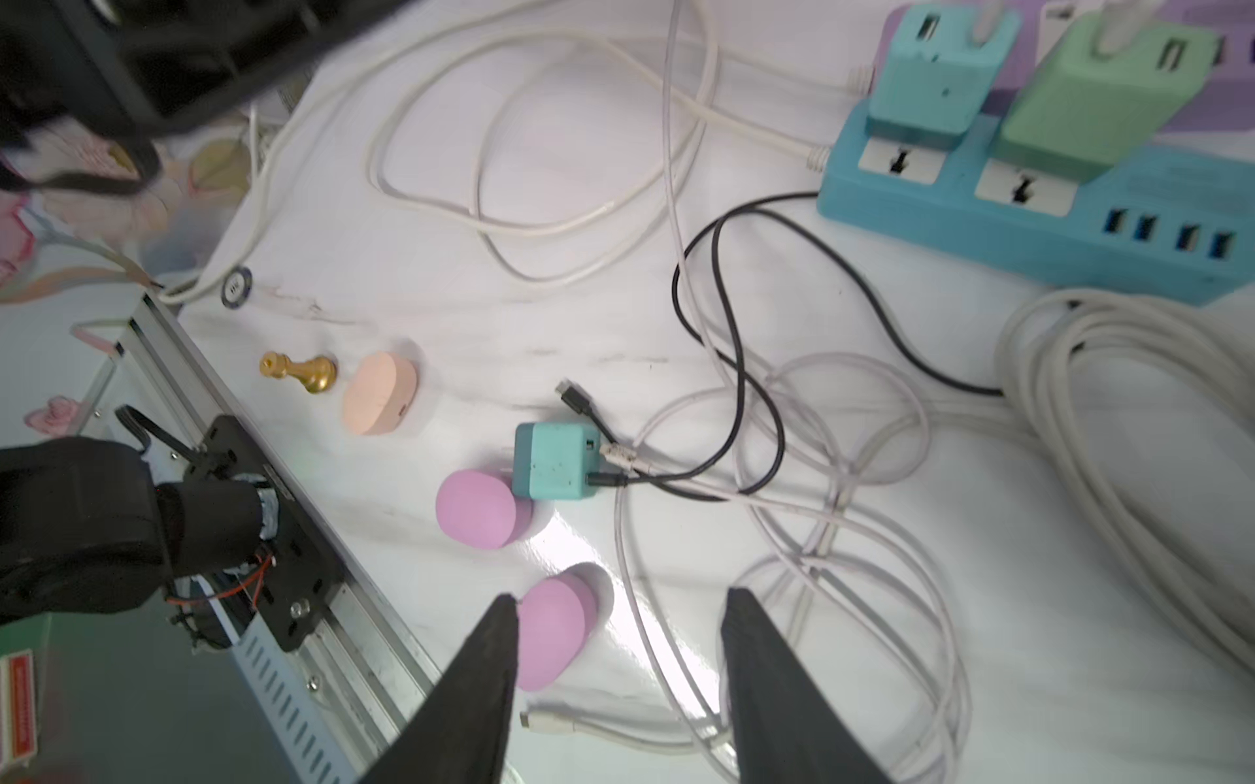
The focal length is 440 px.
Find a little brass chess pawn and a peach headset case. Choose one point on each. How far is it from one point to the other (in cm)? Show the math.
Little brass chess pawn: at (302, 370), depth ≈ 34.2 cm
Peach headset case: at (378, 394), depth ≈ 30.9 cm
Difference in the image plane ≈ 7.8 cm
Depth difference = 34.2 - 30.9 = 3.3 cm
Straight-line distance = sqrt(difference in the image plane^2 + depth difference^2) = sqrt(7.8^2 + 3.3^2) = 8.5 cm
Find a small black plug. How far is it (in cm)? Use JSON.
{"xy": [574, 398], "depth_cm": 27.5}
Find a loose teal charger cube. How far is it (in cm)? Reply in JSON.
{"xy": [554, 462], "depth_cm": 25.1}
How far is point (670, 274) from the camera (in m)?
0.27
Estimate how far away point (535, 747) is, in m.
0.25
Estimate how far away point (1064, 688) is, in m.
0.18
